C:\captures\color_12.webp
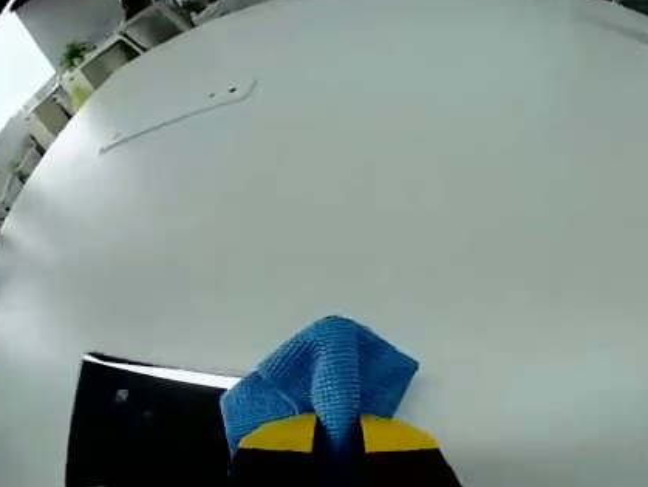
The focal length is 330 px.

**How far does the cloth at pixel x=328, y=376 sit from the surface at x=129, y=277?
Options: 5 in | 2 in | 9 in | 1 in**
9 in

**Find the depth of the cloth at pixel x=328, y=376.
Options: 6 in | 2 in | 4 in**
4 in

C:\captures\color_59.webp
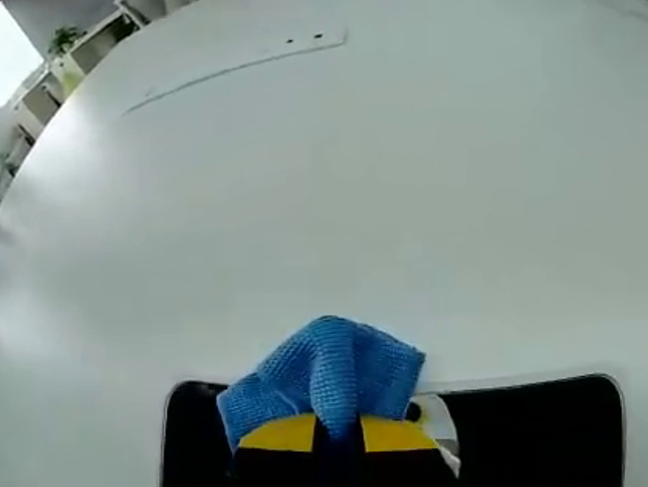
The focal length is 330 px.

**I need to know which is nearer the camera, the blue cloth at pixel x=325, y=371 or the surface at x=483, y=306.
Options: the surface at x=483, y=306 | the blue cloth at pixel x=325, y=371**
the blue cloth at pixel x=325, y=371

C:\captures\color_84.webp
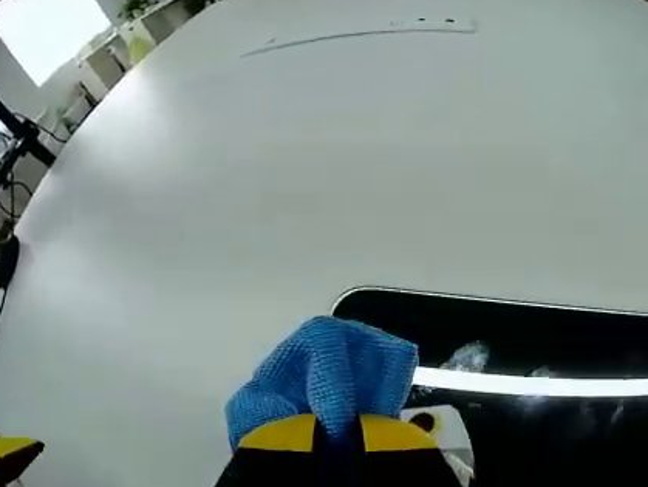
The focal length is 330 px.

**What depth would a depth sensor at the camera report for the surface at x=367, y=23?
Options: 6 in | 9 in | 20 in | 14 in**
14 in

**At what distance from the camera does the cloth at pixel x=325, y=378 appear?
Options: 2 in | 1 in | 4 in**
4 in

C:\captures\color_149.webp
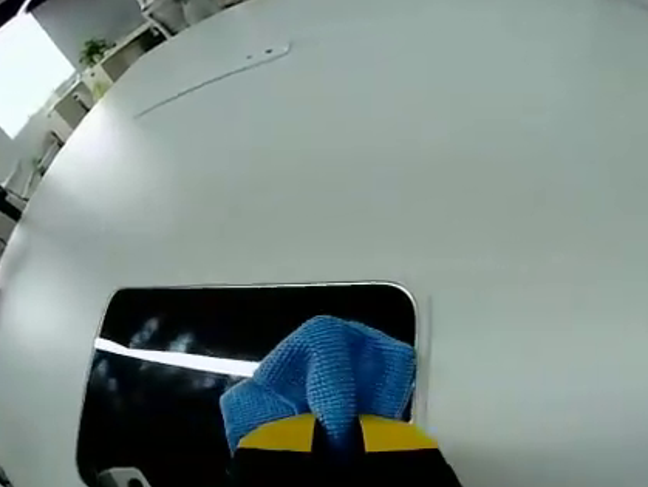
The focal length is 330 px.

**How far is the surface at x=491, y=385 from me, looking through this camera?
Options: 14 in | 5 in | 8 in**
5 in

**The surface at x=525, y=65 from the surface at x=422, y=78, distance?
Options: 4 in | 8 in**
4 in

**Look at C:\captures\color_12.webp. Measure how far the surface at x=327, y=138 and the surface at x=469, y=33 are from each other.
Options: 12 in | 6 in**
12 in

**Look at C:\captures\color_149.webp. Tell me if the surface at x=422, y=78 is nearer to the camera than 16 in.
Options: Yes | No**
Yes

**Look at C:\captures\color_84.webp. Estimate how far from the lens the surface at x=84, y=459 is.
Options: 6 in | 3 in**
6 in

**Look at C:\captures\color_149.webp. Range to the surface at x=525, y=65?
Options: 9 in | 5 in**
9 in

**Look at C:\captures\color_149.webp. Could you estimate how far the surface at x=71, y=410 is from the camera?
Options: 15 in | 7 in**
7 in

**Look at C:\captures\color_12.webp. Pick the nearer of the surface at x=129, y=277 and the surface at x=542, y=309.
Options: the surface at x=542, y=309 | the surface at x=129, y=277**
the surface at x=542, y=309

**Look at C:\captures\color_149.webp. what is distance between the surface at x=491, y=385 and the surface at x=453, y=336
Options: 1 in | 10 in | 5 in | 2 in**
1 in

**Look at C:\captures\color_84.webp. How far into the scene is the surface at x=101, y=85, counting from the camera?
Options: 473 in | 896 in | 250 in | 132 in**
132 in

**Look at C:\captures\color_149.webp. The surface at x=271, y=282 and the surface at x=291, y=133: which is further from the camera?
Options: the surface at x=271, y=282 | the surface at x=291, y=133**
the surface at x=291, y=133

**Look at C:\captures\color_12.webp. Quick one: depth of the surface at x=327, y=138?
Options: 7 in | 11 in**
11 in

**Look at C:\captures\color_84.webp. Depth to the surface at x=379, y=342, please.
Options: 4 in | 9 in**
4 in

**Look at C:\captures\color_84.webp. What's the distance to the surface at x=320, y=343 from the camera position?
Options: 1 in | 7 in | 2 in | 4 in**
4 in

